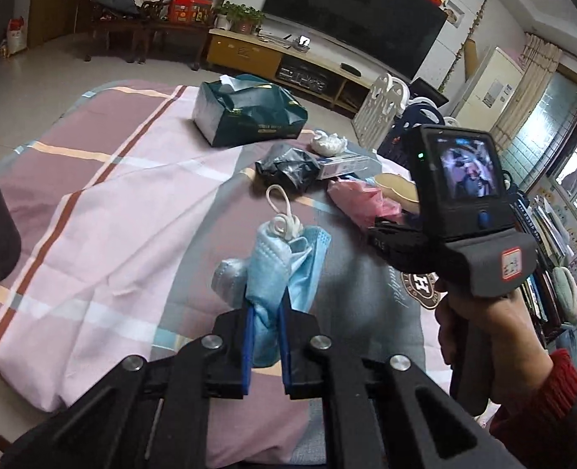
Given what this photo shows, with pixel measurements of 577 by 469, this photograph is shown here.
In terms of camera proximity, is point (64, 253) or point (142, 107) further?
point (142, 107)

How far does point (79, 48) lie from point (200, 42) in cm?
158.6

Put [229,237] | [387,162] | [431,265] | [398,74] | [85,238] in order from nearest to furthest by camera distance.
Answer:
1. [431,265]
2. [85,238]
3. [229,237]
4. [387,162]
5. [398,74]

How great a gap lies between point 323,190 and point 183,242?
216mm

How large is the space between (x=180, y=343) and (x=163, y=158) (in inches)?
8.74

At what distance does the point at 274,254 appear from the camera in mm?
116

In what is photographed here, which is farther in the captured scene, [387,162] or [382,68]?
[382,68]

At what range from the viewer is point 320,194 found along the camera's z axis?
0.350 meters

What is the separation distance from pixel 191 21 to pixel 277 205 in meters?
2.232

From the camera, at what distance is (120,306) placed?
0.146m

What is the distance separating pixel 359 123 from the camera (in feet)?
6.476

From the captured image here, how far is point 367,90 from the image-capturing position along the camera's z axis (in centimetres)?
202.3

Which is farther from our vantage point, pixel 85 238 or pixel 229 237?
pixel 229 237

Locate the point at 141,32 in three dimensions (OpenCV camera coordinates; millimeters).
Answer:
(-1217, -1757, 1425)

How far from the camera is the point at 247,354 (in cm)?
7.4

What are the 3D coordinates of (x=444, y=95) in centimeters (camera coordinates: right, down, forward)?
(187.1, -158.2, 226.1)

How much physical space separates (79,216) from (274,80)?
7.378 ft

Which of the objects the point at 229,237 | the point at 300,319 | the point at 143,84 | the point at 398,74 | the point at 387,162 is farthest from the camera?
the point at 398,74

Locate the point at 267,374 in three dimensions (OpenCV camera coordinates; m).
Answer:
(-0.014, 0.107, 0.175)

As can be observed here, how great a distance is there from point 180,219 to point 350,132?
205.2 centimetres

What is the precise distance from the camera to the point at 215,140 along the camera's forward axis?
31.8cm

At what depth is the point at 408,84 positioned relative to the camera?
2.211 meters

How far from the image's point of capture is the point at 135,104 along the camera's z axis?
0.331 m
